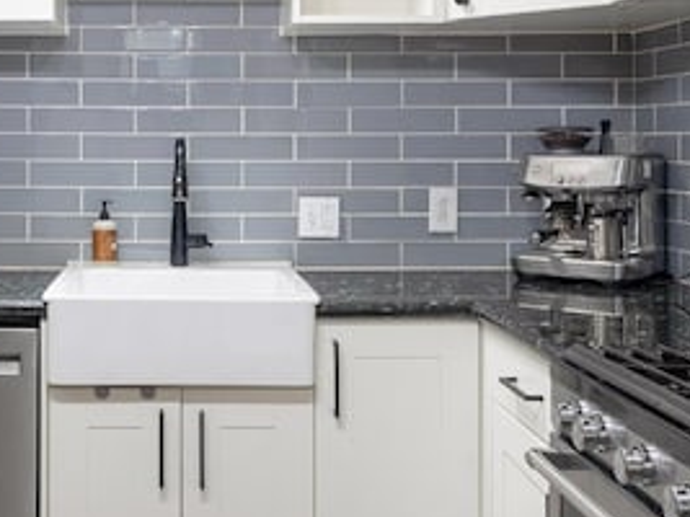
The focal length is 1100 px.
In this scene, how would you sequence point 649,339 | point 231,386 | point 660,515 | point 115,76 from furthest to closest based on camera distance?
1. point 115,76
2. point 231,386
3. point 649,339
4. point 660,515

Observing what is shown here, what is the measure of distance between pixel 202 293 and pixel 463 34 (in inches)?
38.6

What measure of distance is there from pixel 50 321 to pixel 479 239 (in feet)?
4.10

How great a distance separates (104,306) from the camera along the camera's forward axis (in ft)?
7.51

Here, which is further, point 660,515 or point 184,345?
point 184,345

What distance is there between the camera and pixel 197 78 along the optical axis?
9.51 feet

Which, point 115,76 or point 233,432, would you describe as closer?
point 233,432

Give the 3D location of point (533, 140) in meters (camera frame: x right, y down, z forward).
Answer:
(0.49, -0.32, 3.03)

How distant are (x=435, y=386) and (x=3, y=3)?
133 cm

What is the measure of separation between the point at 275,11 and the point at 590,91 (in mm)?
867

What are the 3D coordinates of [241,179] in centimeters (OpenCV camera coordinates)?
(-28, -21, 294)

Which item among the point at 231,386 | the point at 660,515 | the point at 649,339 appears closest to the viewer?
the point at 660,515

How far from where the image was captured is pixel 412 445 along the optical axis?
8.10 ft

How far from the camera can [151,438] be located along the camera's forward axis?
7.75 ft

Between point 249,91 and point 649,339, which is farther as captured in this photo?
point 249,91

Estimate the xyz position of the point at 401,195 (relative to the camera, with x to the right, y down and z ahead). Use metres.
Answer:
(0.15, -0.17, 3.01)

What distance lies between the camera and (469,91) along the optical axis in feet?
9.86

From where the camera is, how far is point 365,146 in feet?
9.79

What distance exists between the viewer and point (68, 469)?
2339mm

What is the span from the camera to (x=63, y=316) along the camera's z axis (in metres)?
2.28

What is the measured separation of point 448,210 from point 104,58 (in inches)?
39.5

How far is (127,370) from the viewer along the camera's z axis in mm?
2314

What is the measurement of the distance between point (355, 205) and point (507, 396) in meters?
0.86
